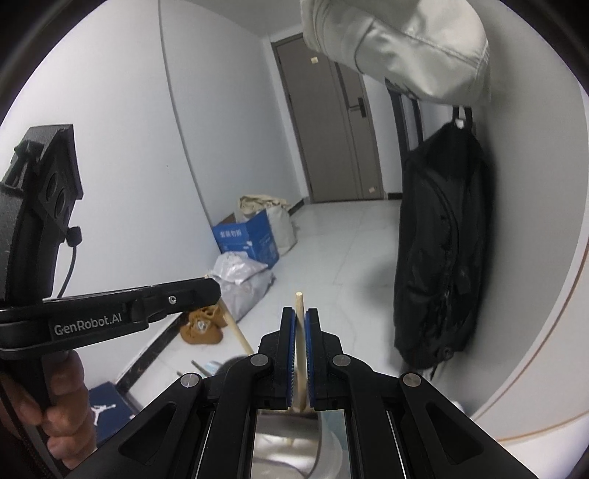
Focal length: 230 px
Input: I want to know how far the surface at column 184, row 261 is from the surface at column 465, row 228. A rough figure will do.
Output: approximately 4 ft
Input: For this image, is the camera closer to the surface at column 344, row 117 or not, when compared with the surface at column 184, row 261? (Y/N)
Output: N
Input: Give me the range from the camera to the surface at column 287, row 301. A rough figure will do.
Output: approximately 4 ft
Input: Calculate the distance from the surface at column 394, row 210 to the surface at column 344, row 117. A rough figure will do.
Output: approximately 3 ft
